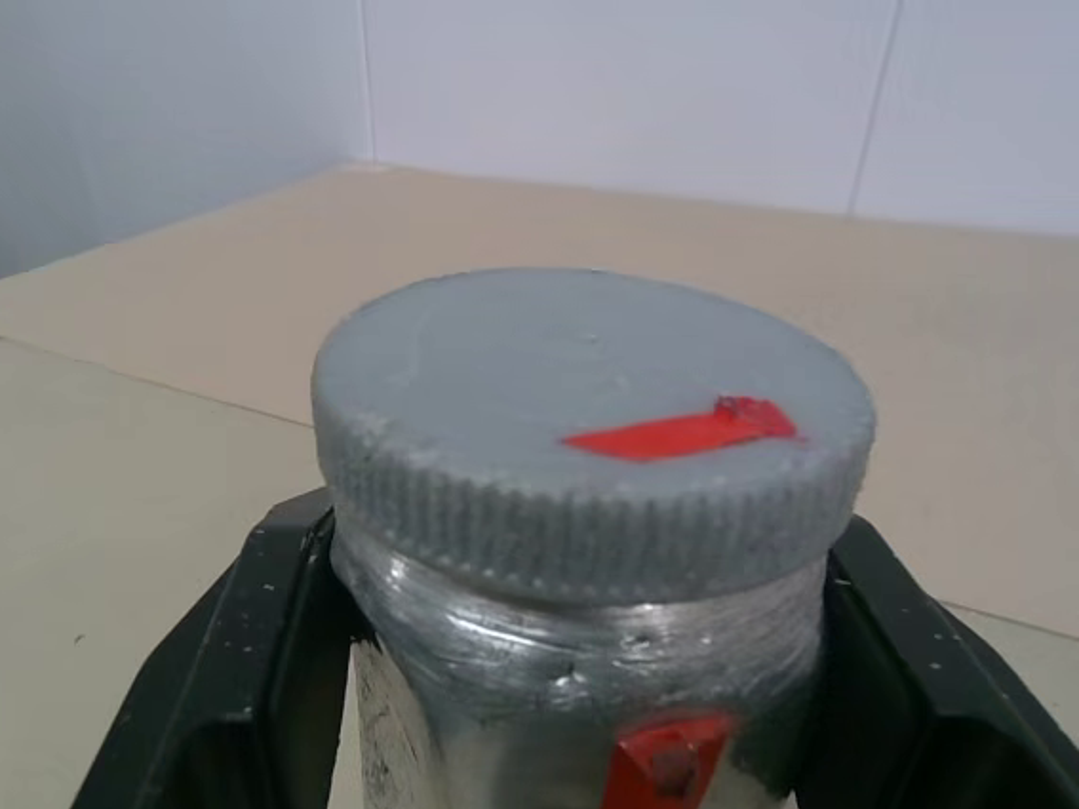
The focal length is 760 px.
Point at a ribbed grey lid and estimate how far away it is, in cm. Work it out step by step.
Location: (455, 385)
Opposite edges: (315, 406), (863, 469)
Size in the image = √((863 − 315)² + (469 − 406)²) = 552 px
Actual size ≈ 4.5 cm
Distance from the camera = focal length × actual size ÷ size in the image = 760 × 4.5 ÷ 552 = 6.2 cm
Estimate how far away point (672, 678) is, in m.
0.059
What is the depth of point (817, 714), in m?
0.070
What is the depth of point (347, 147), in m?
0.734
